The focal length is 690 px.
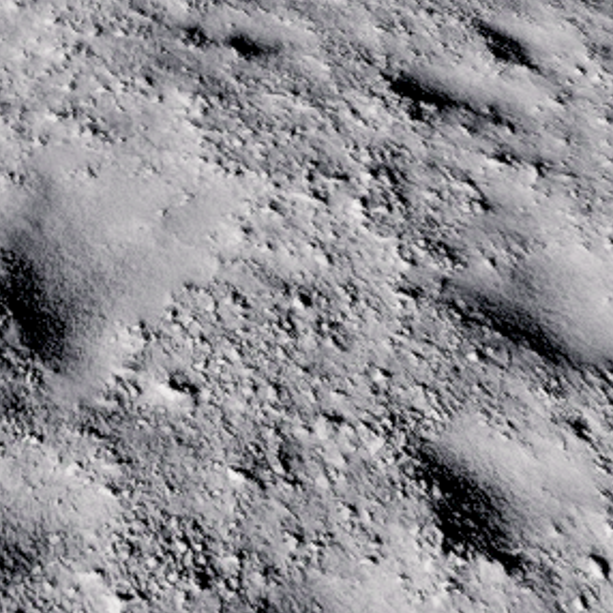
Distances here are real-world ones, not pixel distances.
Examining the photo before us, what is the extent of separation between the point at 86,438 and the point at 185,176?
193cm

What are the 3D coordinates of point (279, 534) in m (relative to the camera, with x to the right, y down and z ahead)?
(-0.11, 0.96, 2.76)

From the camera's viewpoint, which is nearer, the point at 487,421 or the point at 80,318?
the point at 487,421

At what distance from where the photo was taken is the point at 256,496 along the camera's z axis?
2887 mm

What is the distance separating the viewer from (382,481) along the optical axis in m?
2.97

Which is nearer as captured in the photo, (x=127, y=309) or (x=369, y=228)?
(x=127, y=309)

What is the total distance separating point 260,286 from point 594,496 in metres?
2.00

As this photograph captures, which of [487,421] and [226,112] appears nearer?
[487,421]

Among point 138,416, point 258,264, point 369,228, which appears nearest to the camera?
point 138,416

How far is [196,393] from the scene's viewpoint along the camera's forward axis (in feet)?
10.8

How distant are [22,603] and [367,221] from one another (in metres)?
2.75

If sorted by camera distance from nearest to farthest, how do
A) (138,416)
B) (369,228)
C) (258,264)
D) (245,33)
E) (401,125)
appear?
(138,416) < (258,264) < (369,228) < (401,125) < (245,33)

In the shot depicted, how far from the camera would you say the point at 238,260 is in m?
3.93

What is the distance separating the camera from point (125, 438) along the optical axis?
121 inches

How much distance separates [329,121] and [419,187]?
87 centimetres

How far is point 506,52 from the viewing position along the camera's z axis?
5.68 m

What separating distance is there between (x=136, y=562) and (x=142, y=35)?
4198mm

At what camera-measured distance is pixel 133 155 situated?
4.54 m

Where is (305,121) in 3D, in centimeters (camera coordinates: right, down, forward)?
(0, -120, 489)

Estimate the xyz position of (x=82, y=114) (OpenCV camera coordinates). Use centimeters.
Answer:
(-145, -120, 481)

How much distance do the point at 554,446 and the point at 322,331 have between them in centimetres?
129

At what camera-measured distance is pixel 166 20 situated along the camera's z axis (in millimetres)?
5728

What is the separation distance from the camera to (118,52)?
5.37 metres
